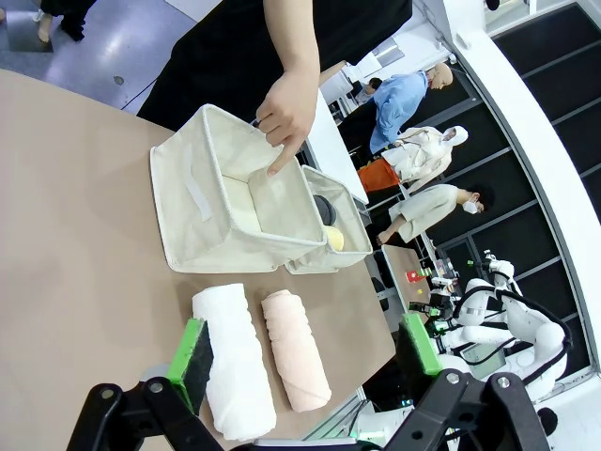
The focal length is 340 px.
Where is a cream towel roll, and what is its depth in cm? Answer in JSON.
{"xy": [299, 365], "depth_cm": 53.8}
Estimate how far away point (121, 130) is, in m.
0.480
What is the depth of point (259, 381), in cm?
41.2
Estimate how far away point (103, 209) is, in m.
0.400
